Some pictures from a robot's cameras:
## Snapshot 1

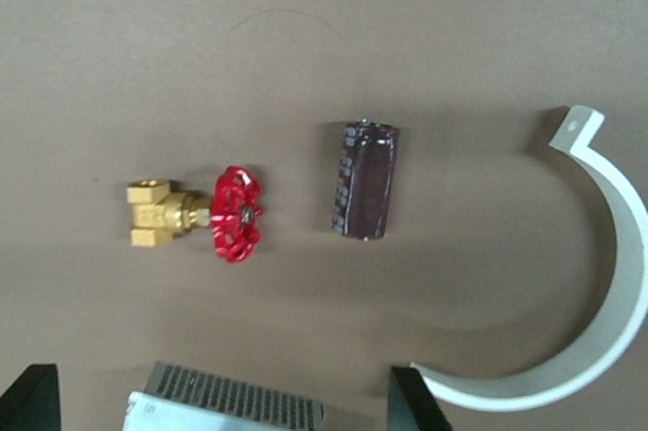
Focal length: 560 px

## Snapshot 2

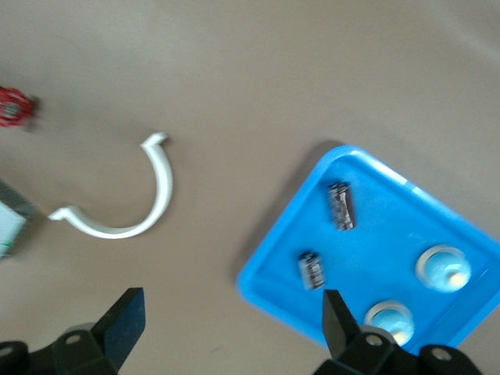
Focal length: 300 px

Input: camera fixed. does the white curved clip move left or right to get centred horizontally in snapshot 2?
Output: right
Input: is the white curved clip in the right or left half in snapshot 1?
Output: right
